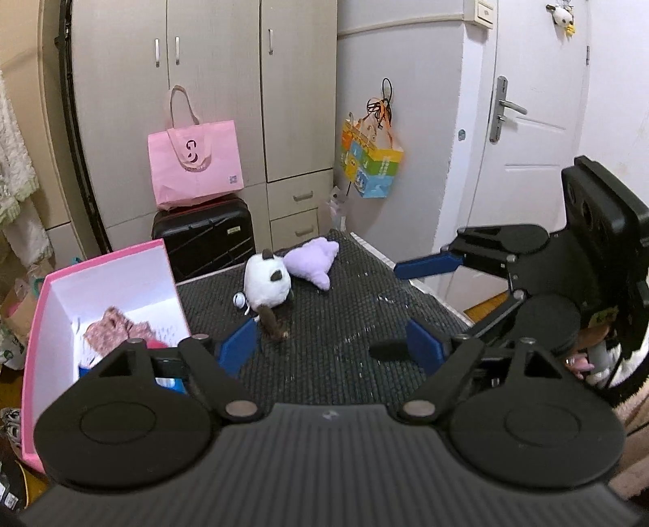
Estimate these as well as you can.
**Question:** From the camera's view, to reach the colourful paper bag at pixel (371, 162), which way must the small bell-like charm at pixel (240, 300) travel horizontally?
**Answer:** right

**Question:** What camera-frame translation would place the lilac plush at pixel (314, 261) exactly where the small bell-like charm at pixel (240, 300) is (left/right, up/down, forward/back)? Give it in cm.
**Answer:** left by 10.8 cm, down by 5.6 cm, back by 5.1 cm

**Question:** In comparison to the black suitcase at pixel (207, 235), how is the lilac plush at pixel (314, 261) placed relative to the camera: farther or closer?
**Answer:** closer

**Question:** Is the white door at pixel (531, 133) at a larger or smaller distance from the camera than the lilac plush at pixel (314, 261)? Say farther or closer.
**Answer:** farther

